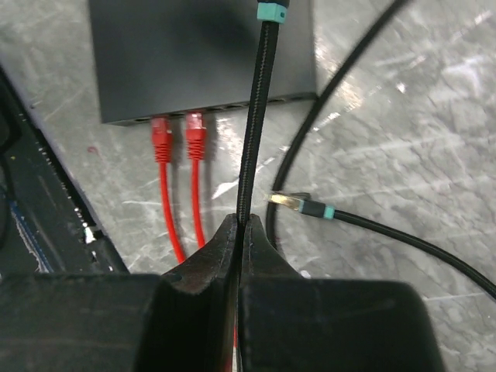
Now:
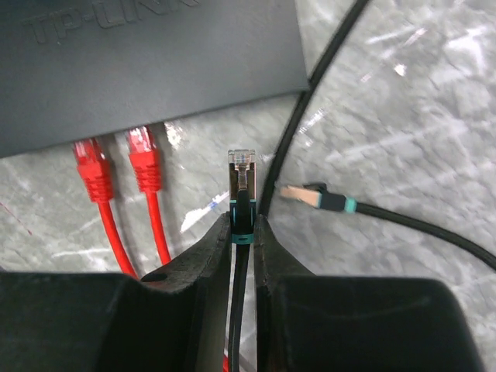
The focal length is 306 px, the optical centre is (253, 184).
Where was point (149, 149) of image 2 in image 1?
[199, 129]
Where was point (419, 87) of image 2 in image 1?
[418, 103]
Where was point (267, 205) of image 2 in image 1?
[280, 186]
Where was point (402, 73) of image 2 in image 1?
[403, 90]
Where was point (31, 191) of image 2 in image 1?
[120, 152]
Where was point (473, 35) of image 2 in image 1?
[470, 63]
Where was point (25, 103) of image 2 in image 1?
[130, 88]
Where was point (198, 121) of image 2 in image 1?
[238, 114]
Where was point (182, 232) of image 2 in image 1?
[213, 198]
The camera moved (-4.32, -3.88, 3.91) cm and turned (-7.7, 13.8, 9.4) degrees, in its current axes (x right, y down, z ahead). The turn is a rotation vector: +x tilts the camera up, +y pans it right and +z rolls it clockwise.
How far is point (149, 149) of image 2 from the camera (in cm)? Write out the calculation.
In image 1: (199, 129)
Lens distortion: small
Corrected for the turn = (199, 129) rotated by (7.7, -13.8, -9.4) degrees = (102, 96)
Shift in y = 96 − 149 = -53 px
Pixels from centre = 96 − 184 = -88 px
Depth = (focal length × move down − pixels from centre × move ahead) ÷ shift = (306 × (-3.88) − (-88) × 3.91) ÷ (-53) = (-1187.28 − (-344.08)) ÷ (-53) = -843.2 ÷ (-53) = 15.9 cm
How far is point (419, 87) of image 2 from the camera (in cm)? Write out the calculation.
In image 1: (418, 103)
Lens distortion: small
Corrected for the turn = (418, 103) rotated by (7.7, -13.8, -9.4) degrees = (321, 47)
Shift in x = 321 − 419 = -98 px
Pixels from centre = 321 − 253 = 68 px
Depth = (focal length × move right − pixels from centre × move ahead) ÷ shift = (306 × (-4.32) − 68 × 3.91) ÷ (-98) = (-1321.92 − 265.88) ÷ (-98) = -1587.8 ÷ (-98) = 16.2 cm
